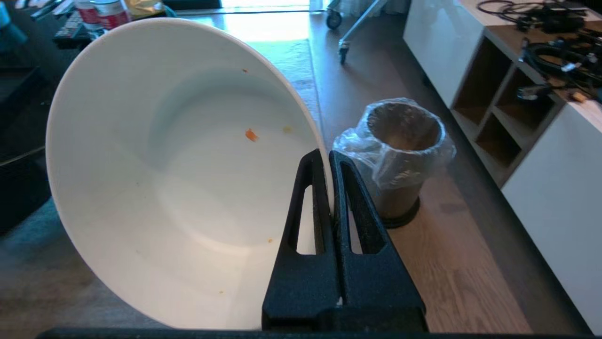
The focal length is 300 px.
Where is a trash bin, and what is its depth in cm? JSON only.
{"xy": [392, 166], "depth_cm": 69.4}
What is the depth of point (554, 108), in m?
0.665
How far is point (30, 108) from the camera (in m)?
0.590
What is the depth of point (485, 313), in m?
0.748
